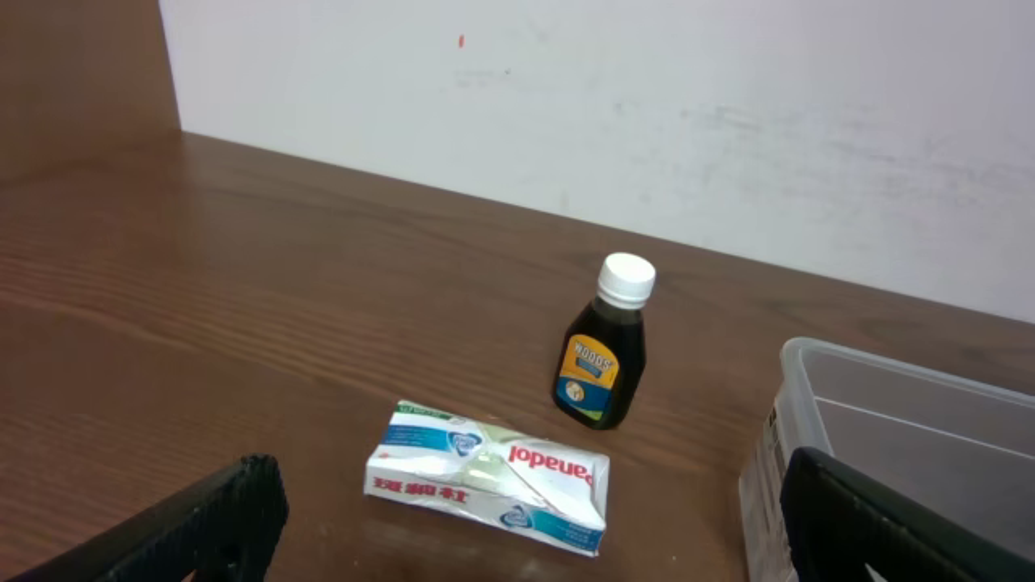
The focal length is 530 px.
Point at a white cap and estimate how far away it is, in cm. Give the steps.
Pixel: (623, 283)
Endpoints: (600, 273), (651, 288)
Apparent span = sqrt((651 - 600)^2 + (288 - 273)^2) = 53 px
Actual span: about 2.9 cm
Distance = focal length * actual span / apparent span = 530 * 2.9 / 53 = 29.0 cm
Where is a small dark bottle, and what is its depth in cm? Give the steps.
Pixel: (602, 362)
Endpoints: (570, 327), (643, 351)
Apparent span = sqrt((643 - 570)^2 + (351 - 327)^2) = 77 px
Actual span: about 4.6 cm
Distance = focal length * actual span / apparent span = 530 * 4.6 / 77 = 31.7 cm
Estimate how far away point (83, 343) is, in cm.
33.6
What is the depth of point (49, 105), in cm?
51.6
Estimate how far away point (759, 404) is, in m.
0.39
